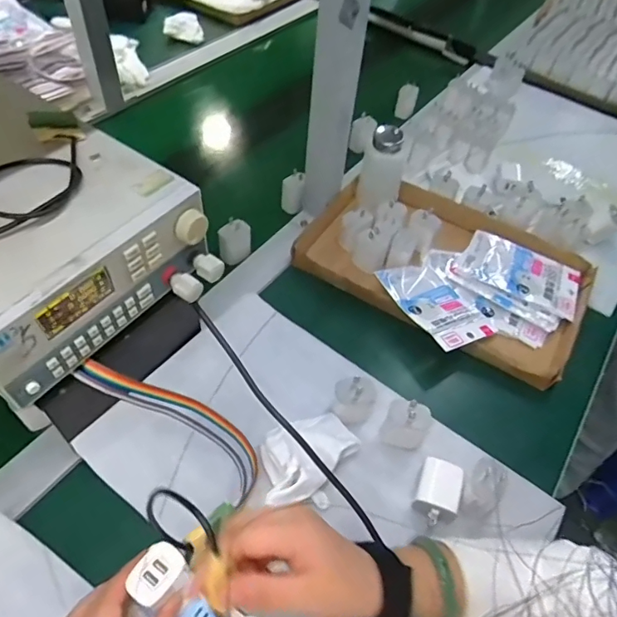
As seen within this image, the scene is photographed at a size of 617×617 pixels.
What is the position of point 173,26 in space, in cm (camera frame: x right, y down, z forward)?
(-27.0, -56.4, 100.0)

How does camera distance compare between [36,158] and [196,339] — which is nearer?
[36,158]

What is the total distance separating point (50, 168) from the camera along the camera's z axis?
415mm

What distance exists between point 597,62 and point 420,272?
741mm

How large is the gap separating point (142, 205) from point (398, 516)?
0.36 metres

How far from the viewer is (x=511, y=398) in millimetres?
582

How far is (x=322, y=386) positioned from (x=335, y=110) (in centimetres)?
33.0

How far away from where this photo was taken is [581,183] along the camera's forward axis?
84.2 centimetres

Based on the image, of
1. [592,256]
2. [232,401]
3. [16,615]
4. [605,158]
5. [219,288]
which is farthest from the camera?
[605,158]

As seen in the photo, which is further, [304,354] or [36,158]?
[304,354]

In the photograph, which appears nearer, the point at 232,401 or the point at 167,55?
the point at 232,401

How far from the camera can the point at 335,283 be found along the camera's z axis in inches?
24.85

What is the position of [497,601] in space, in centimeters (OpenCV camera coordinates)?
(15.2, 23.6, 38.9)

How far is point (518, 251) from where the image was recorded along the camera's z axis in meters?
0.68

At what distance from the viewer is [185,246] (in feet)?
1.43

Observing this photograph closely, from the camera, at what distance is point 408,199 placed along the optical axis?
73.1cm

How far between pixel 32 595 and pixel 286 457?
0.767 feet

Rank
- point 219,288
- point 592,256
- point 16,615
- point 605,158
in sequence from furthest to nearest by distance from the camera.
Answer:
point 605,158 → point 592,256 → point 219,288 → point 16,615

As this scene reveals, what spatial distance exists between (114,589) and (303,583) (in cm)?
15.2

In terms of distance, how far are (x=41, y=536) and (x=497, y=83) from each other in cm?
98.0

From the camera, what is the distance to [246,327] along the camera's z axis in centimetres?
58.1

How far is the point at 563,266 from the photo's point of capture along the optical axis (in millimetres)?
662

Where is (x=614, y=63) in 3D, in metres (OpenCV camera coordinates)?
(0.613, -0.489, 0.994)
